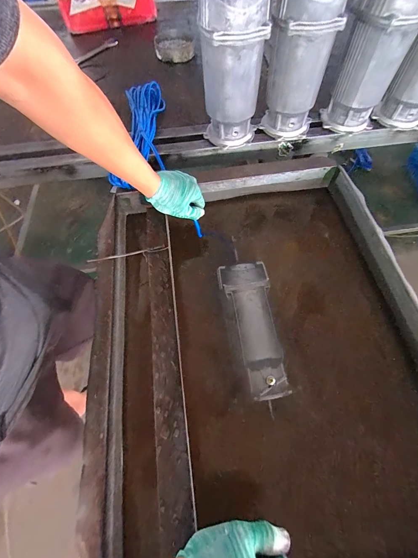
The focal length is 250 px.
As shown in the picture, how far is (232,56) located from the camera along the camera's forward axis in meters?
0.427

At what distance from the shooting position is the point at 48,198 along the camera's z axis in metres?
1.543

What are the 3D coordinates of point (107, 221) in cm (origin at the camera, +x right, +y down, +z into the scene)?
(-22.3, -13.0, 55.1)

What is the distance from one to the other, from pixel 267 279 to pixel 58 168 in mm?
600

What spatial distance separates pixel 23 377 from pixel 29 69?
0.395 m

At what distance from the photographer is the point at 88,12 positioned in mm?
862

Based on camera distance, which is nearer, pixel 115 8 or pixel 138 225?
pixel 138 225

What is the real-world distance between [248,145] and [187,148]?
161 mm

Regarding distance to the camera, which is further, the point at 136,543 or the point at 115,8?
the point at 115,8

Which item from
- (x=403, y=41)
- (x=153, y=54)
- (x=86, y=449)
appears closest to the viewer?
(x=86, y=449)

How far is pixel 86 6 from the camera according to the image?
0.856m

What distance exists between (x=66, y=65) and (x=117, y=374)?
449 mm

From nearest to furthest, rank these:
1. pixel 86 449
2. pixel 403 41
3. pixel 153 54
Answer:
pixel 86 449 < pixel 403 41 < pixel 153 54

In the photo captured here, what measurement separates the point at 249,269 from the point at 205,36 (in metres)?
0.467

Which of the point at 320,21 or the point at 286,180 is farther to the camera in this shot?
the point at 286,180

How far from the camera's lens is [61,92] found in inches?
10.61

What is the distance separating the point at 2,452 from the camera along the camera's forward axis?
404 mm

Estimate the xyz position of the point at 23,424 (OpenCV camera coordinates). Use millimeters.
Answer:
(-291, 225, 430)

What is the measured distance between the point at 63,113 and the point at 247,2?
0.367 m

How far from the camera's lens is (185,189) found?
488mm

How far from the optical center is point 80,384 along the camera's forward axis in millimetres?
1194

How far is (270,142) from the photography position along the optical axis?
0.629 metres

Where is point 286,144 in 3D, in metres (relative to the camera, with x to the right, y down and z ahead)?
(0.211, -0.367, 0.636)
